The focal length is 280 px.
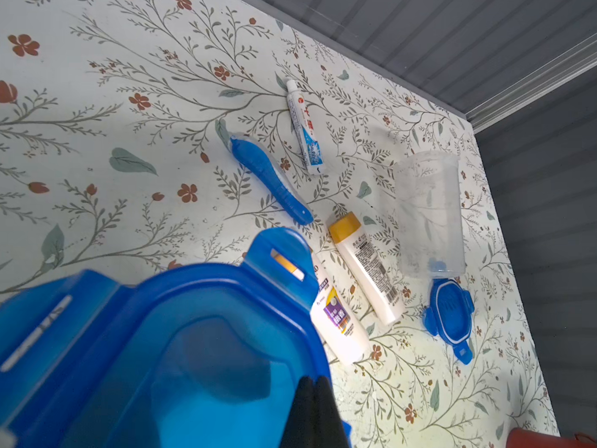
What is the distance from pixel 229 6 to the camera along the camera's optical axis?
326mm

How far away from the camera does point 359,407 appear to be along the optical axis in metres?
0.27

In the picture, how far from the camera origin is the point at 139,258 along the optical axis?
20.9cm

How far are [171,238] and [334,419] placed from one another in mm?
189

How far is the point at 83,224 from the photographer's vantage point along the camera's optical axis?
0.20 metres

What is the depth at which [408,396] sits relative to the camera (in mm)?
309

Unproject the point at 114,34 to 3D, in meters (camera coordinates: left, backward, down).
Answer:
(0.153, -0.247, -0.148)

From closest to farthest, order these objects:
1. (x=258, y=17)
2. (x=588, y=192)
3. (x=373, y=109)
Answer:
(x=258, y=17) → (x=373, y=109) → (x=588, y=192)

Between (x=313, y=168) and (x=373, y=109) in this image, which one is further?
(x=373, y=109)

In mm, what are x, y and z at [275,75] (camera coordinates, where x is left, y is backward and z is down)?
(26, -335, -162)

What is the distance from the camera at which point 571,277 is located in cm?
50.4

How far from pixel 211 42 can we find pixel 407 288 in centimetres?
34.6

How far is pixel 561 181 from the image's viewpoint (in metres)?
0.53

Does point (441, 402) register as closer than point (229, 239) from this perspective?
No

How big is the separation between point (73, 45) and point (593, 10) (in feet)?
2.31

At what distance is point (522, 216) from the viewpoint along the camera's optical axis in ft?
1.90

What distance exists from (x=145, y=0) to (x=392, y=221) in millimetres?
347

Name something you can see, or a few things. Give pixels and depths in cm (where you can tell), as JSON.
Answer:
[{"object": "blue toothbrush", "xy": [272, 181], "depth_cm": 27.6}, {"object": "emptied clear jar", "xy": [430, 214]}, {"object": "purple label", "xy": [338, 322], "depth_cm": 25.5}, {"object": "white-blue toothpaste tube", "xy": [305, 129], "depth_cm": 31.7}]
